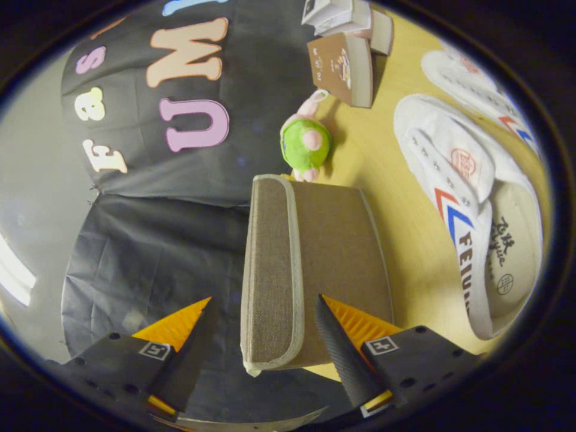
**Question:** Camera distance of pixel (278, 207)? I need it in millimetres. Digits only.
**Answer:** 235

**Question:** Tell me whether pixel (297, 220) is closer to the camera than pixel (122, 193). Answer yes or no.
**Answer:** Yes

**Question:** camera to pixel (321, 144) longer than camera to pixel (221, 193)? Answer yes or no.
**Answer:** No

